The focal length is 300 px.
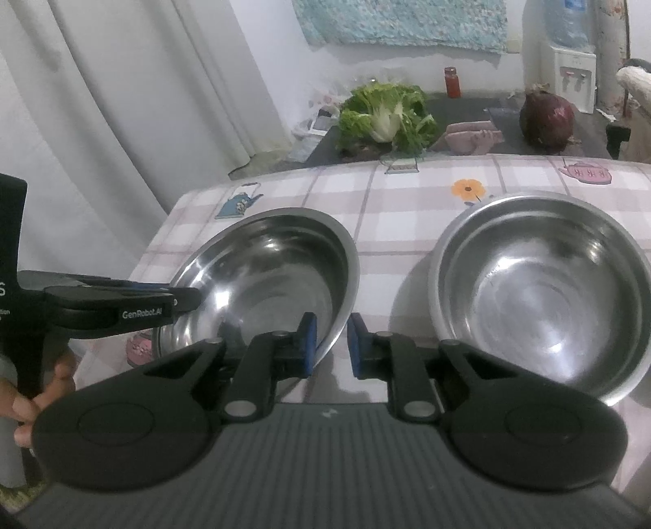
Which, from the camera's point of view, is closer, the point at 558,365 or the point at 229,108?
the point at 558,365

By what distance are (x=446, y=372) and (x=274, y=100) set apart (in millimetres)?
1644

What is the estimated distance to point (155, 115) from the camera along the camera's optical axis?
109.4 cm

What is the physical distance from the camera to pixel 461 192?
0.925 ft

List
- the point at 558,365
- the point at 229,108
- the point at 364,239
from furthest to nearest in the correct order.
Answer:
the point at 229,108, the point at 364,239, the point at 558,365

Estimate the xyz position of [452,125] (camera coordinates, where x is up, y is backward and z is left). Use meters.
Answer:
(0.221, -0.483, -0.219)

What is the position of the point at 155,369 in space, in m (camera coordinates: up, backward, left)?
(-0.033, -0.069, 0.048)

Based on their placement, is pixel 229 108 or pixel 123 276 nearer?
pixel 123 276

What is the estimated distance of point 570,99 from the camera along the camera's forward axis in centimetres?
111.3

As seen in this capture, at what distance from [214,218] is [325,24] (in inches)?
68.55

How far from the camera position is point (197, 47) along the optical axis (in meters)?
1.185

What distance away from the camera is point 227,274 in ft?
0.702

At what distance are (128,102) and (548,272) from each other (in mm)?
1406

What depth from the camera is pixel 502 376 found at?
6.7 centimetres

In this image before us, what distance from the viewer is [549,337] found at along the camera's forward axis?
0.162 metres

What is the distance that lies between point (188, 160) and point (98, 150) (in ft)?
1.608

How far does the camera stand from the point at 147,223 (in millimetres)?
1155
